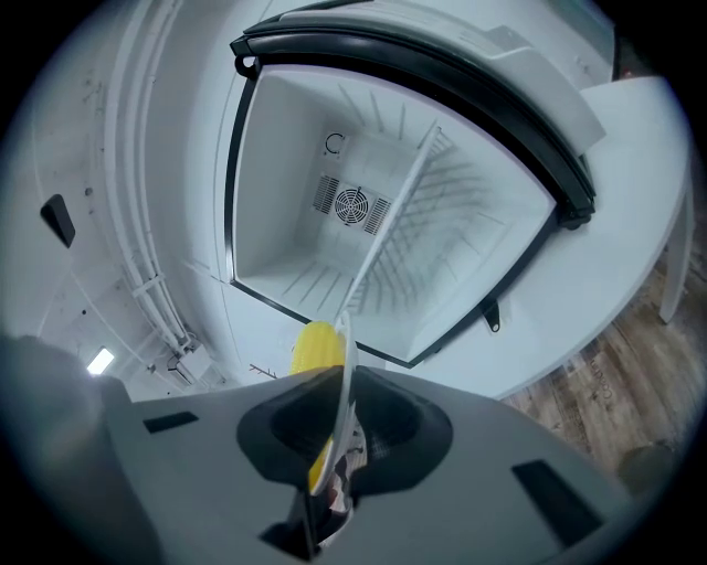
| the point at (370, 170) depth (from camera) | 0.333 meters |
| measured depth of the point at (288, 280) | 0.373 meters |
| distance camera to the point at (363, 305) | 0.405 meters |
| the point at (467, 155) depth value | 0.173 meters |
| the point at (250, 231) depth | 0.287 meters |
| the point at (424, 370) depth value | 0.336 meters |
